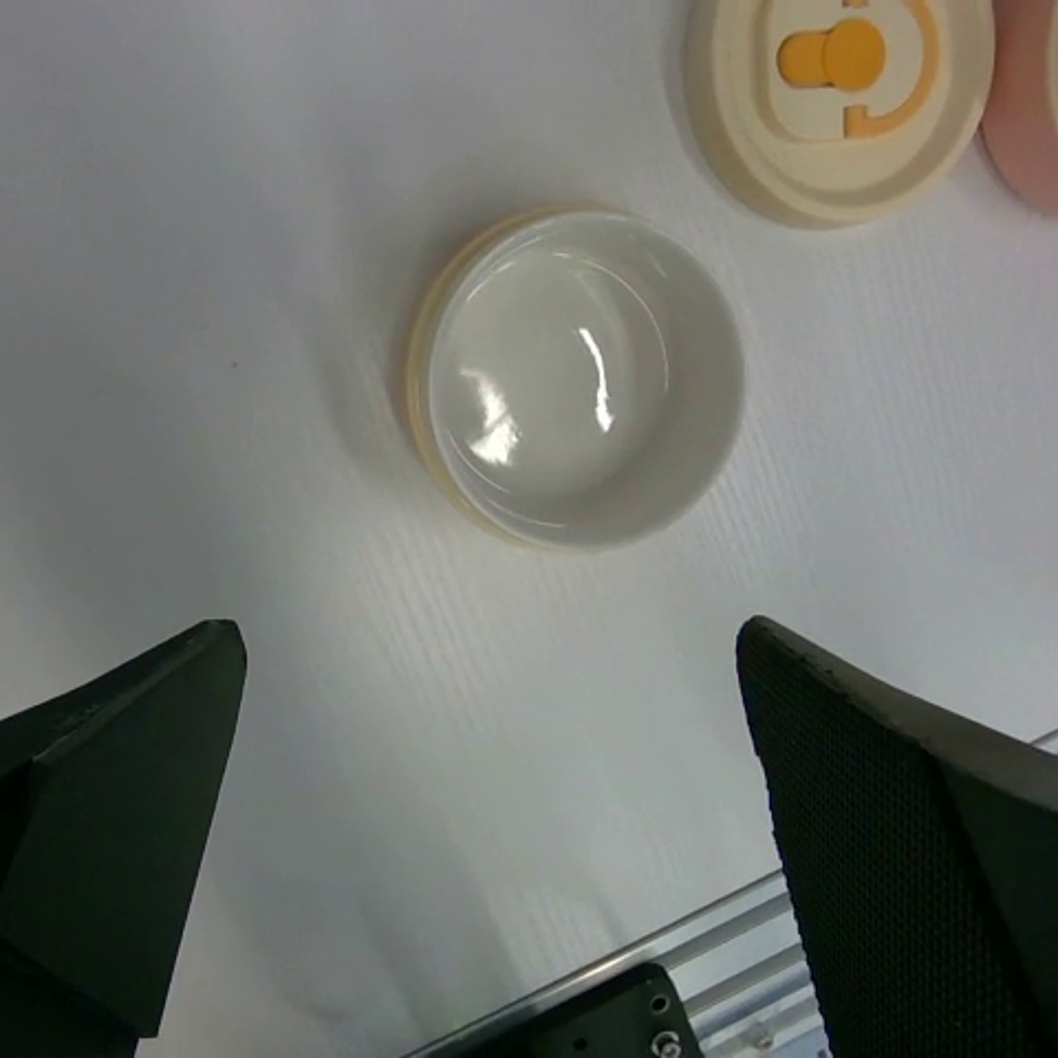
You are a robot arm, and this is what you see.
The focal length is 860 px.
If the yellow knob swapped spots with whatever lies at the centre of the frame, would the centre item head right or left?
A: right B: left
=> A: right
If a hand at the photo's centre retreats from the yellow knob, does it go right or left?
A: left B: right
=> A: left
